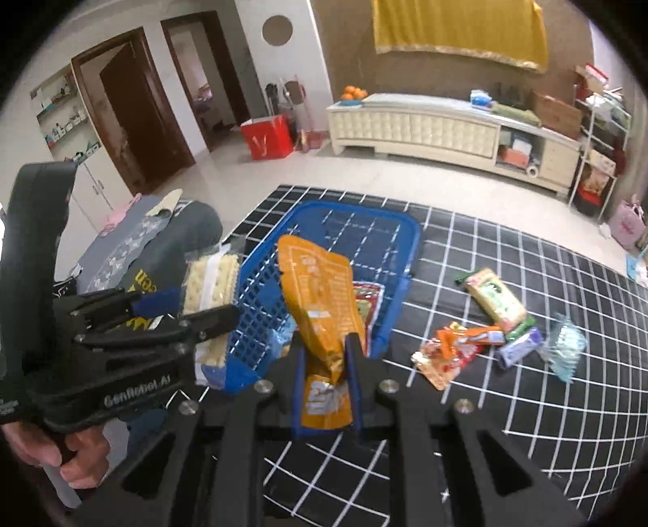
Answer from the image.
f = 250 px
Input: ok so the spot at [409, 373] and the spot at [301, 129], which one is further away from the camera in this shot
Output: spot at [301, 129]
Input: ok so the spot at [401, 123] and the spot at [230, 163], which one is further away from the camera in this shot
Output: spot at [230, 163]
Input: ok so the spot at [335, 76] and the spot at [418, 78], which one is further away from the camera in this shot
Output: spot at [335, 76]
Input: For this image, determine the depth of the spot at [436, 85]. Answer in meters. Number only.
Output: 1.2
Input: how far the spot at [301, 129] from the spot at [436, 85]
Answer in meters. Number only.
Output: 1.2
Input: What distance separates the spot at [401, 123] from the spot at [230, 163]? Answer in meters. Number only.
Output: 1.6
